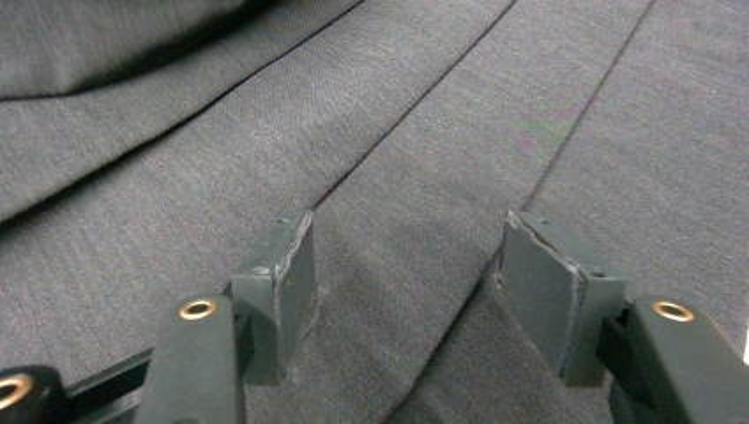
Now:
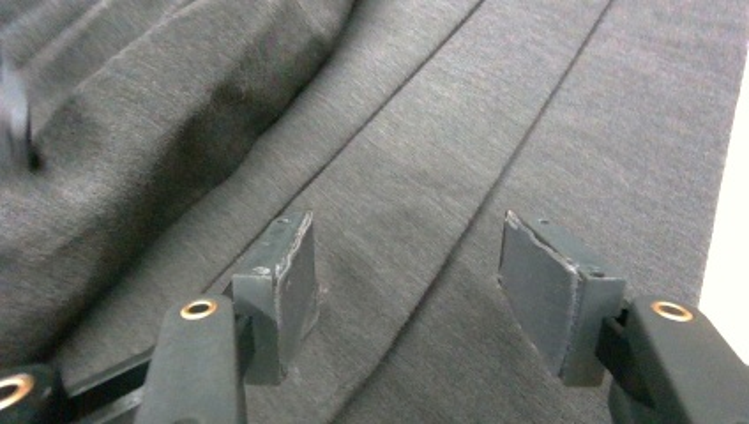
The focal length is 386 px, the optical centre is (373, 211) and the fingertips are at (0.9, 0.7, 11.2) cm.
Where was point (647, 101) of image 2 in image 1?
[687, 116]
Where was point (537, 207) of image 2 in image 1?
[573, 224]
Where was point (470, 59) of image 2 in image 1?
[501, 63]
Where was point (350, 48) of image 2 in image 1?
[377, 46]
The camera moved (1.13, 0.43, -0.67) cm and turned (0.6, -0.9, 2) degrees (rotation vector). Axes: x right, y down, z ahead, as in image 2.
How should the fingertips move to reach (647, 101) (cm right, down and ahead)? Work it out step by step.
Same point in image 1: (687, 116)
Lens distortion: small
Without the rotation = (687, 116) rotated by (-0.6, 0.9, -2) degrees = (693, 108)
Disparity in x = 693 - 647 = 46 px
Pixels from centre = 693 - 373 = 320 px
Depth = (focal length × move right - pixels from centre × move ahead) / disparity = (386 × 1.13 - 320 × (-0.67)) / 46 = (436.18 - (-214.4)) / 46 = 650.58 / 46 = 14.1 cm
Right of the camera = (x - centre x) × depth / focal length = (647 - 373) × 14.1 / 386 = 10.0 cm
Down from the camera = (y - centre y) × depth / focal length = (101 - 211) × 14.1 / 386 = -4.0 cm
Offset = (right, down, depth) - fingertips = (10.0, -4.0, 14.1) - (0.9, 0.7, 11.2) = (9.1, -4.7, 2.9) cm
Would closing now pinch that exact spot? no
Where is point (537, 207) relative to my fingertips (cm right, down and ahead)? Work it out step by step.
Same point in image 1: (573, 224)
Lens distortion: small
Without the rotation = (573, 224) rotated by (-0.6, 0.9, -2) degrees = (581, 221)
Disparity in x = 581 - 537 = 44 px
Pixels from centre = 581 - 373 = 208 px
Depth = (focal length × move right - pixels from centre × move ahead) / disparity = (386 × 1.13 - 208 × (-0.67)) / 44 = (436.18 - (-139.36)) / 44 = 575.54 / 44 = 13.1 cm
Right of the camera = (x - centre x) × depth / focal length = (537 - 373) × 13.1 / 386 = 5.6 cm
Down from the camera = (y - centre y) × depth / focal length = (207 - 211) × 13.1 / 386 = -0.1 cm
Offset = (right, down, depth) - fingertips = (5.6, -0.1, 13.1) - (0.9, 0.7, 11.2) = (4.7, -0.8, 1.9) cm
Would closing now pinch that exact spot? no
